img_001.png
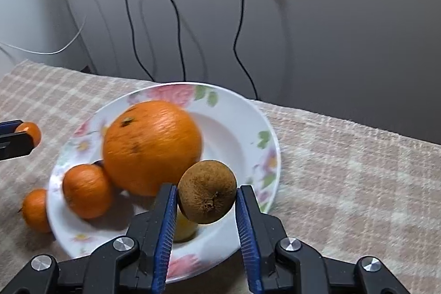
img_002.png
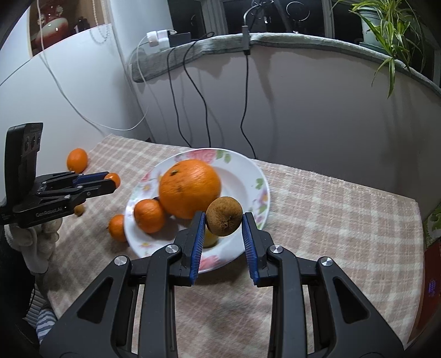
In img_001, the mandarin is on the left.
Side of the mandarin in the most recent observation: left.
